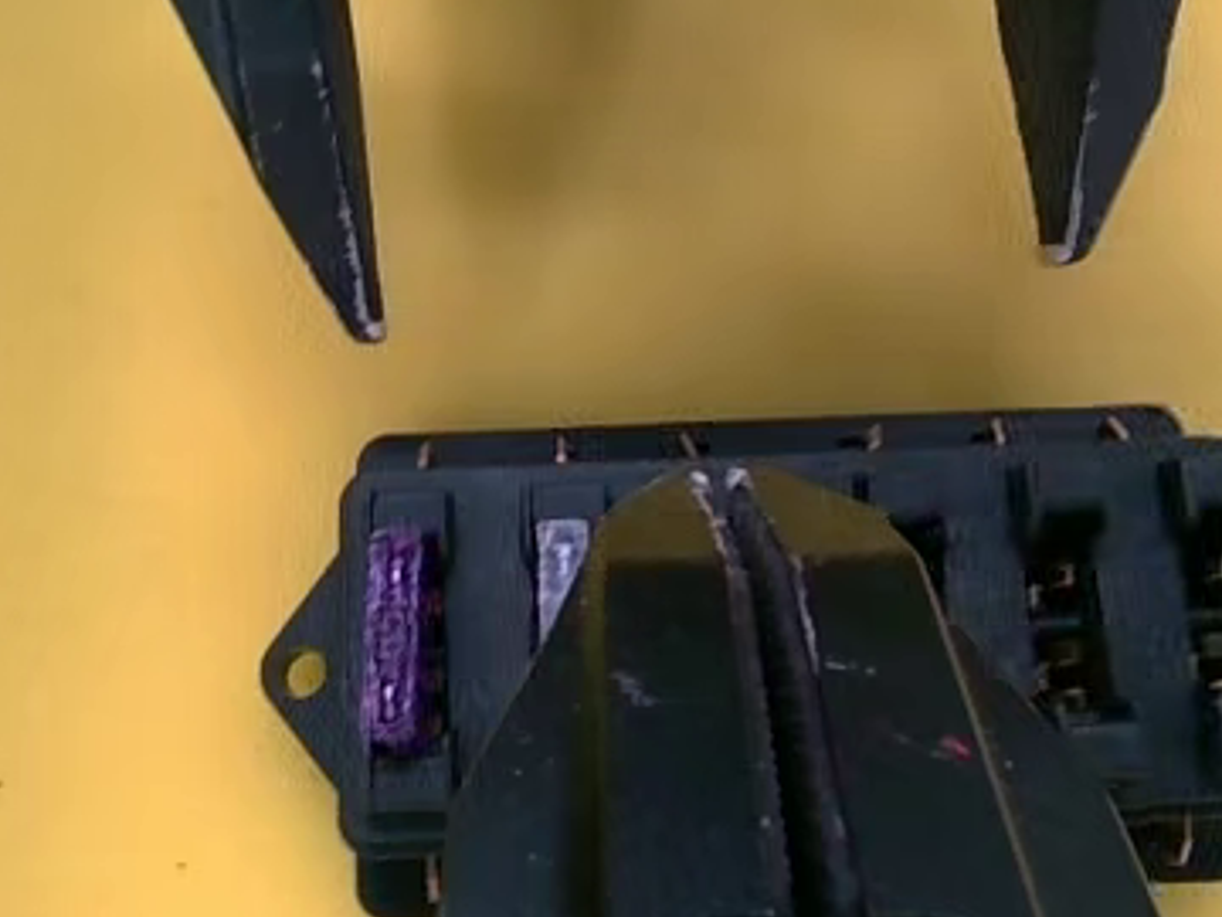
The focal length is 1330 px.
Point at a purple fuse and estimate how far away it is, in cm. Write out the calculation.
Position in the image: (405, 687)
Opposite edges: (403, 528), (403, 755)
Size in the image = 755 - 528 = 227 px
Actual size: about 2.0 cm
Distance = focal length * actual size / size in the image = 1330 * 2.0 / 227 = 11.7 cm
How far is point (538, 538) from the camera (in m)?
0.127
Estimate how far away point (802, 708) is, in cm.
6.8
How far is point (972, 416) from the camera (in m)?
0.148
